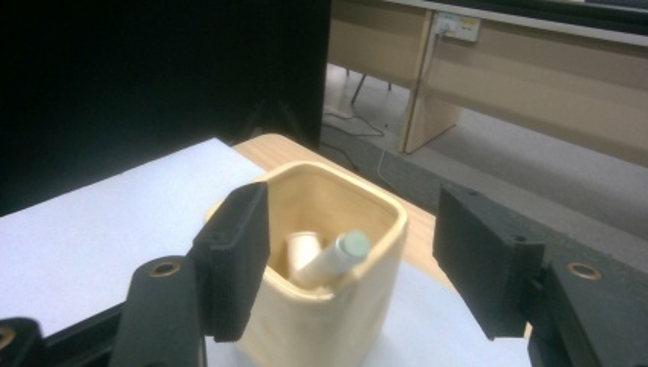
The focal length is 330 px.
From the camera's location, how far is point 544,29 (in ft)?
3.765

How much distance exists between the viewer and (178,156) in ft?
1.342

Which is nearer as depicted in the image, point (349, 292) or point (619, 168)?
point (349, 292)

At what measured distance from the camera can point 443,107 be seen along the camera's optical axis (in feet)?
5.998

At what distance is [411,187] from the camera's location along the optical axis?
153.3 centimetres

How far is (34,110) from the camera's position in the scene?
76.8 centimetres

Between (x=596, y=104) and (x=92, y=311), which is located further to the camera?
(x=596, y=104)

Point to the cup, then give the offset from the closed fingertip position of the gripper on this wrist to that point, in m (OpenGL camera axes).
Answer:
(329,321), offset (-0.006, -0.050, -0.024)

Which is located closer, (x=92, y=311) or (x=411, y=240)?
(x=92, y=311)

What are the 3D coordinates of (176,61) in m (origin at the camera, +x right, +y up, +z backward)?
(-0.435, 0.361, -0.979)

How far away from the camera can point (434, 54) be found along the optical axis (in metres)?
1.443

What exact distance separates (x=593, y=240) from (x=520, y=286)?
1.618 meters

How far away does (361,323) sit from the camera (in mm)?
166

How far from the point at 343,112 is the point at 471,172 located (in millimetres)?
886

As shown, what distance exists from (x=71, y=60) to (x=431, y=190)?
4.474ft

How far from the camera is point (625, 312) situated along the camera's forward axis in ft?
0.173

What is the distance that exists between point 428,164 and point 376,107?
2.298 feet

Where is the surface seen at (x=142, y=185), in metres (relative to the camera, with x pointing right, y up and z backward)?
(-0.196, -0.002, -0.360)
